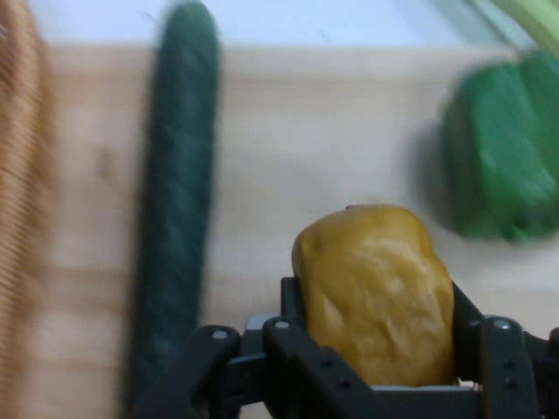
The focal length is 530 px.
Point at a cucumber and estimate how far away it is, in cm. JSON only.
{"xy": [175, 210], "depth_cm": 26.3}
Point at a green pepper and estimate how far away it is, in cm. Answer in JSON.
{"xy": [502, 157], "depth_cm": 22.8}
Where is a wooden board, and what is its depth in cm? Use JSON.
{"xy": [297, 131], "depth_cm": 30.1}
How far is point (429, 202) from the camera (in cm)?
28.3
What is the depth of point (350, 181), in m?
0.289
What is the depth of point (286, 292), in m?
0.162
